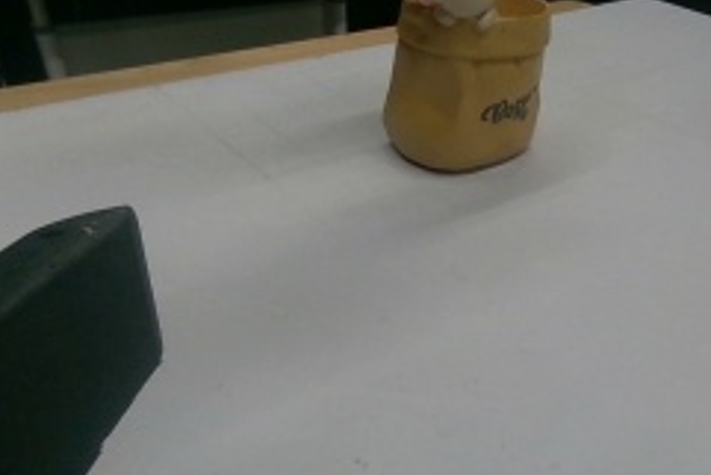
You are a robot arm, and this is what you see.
the small tan pouch-shaped holder width across: 0.076 m
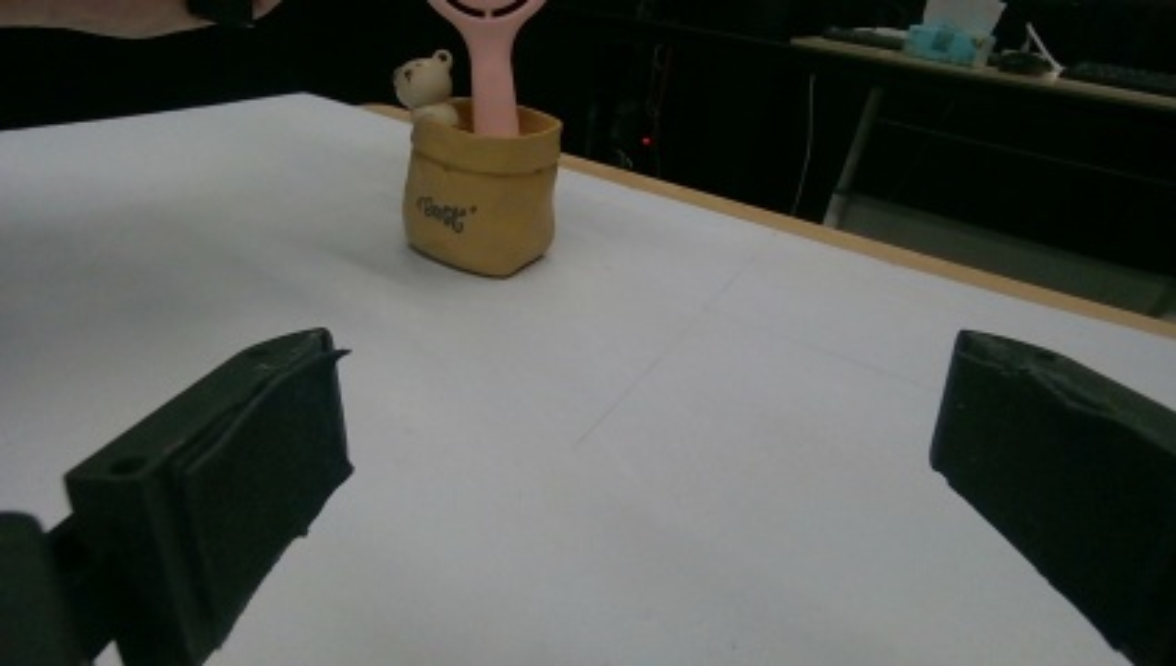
the little white bear width across: 0.027 m
